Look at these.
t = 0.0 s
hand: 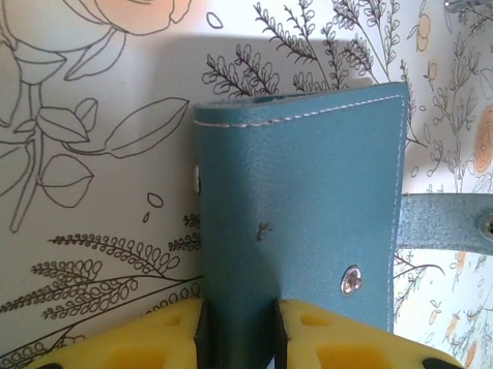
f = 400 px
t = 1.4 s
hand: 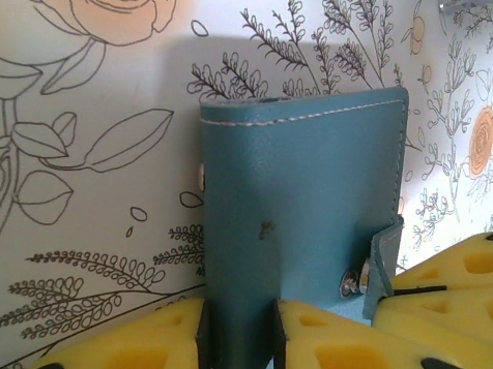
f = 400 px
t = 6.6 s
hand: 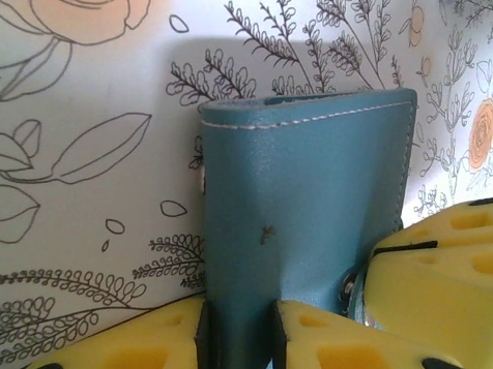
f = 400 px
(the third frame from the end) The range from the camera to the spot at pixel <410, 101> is 16 centimeters.
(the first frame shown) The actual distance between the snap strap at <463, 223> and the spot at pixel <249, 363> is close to 9 centimeters.
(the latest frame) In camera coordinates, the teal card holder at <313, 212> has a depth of 9 centimeters.
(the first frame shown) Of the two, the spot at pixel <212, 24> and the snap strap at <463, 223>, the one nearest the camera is the spot at pixel <212, 24>.
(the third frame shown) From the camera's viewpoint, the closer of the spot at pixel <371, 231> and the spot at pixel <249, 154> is the spot at pixel <249, 154>.
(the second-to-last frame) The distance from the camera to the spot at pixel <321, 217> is 10 centimeters.
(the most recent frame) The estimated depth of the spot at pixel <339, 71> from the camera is 12 centimeters.
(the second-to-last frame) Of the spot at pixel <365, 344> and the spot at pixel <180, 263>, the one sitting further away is the spot at pixel <180, 263>.
